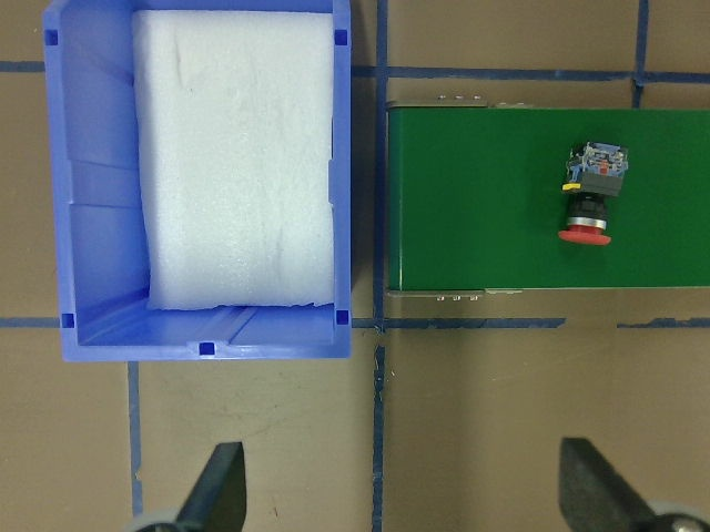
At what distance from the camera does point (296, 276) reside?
463 millimetres

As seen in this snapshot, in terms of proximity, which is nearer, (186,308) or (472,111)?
(472,111)

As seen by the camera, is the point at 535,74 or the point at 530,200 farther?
the point at 535,74

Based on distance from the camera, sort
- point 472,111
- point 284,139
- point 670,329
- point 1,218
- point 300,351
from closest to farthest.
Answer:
1. point 300,351
2. point 472,111
3. point 284,139
4. point 1,218
5. point 670,329

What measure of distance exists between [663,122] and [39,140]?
55.3cm

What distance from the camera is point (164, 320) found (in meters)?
0.429

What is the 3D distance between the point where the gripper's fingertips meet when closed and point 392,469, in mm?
393

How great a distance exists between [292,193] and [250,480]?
293 mm

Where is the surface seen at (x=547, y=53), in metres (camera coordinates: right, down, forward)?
(0.179, -0.202, 0.484)

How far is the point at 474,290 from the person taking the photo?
0.431 meters

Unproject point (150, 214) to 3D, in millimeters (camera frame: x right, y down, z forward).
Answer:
(-183, -47, 452)

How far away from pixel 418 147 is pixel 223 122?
17.2cm

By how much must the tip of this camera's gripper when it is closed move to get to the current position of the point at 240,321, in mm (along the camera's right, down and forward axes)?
(-109, -13, 261)

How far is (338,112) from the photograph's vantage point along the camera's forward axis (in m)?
0.348

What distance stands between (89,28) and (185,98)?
0.090 metres

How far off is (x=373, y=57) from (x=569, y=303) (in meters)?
0.305

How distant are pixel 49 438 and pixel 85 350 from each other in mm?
219

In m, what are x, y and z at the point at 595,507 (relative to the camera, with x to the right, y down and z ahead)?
(0.057, 0.057, 0.122)

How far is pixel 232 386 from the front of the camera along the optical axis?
50.9cm

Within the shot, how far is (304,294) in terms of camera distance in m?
0.465

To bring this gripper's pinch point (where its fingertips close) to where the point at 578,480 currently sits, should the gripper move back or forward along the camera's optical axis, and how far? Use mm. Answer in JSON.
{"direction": "back", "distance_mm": 28}

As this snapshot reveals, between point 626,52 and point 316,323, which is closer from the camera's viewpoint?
point 316,323

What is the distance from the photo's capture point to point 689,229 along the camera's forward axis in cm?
43.6

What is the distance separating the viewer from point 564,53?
0.485 m

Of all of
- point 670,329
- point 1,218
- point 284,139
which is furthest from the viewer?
point 670,329

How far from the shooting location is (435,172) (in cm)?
42.0

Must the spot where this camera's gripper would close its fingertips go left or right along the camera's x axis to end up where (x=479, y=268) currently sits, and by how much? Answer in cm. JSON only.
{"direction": "right", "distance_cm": 8.9}
